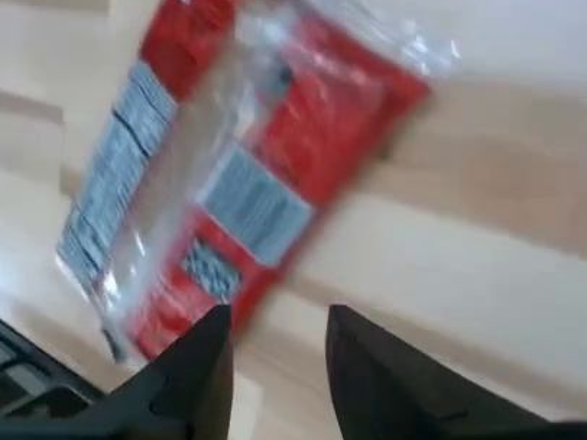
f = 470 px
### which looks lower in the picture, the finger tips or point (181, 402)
point (181, 402)

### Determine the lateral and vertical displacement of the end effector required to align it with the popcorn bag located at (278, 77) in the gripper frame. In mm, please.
right by 6 mm, up by 53 mm

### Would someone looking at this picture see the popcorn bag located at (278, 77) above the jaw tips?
yes

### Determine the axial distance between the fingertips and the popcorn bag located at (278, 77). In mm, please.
96 mm

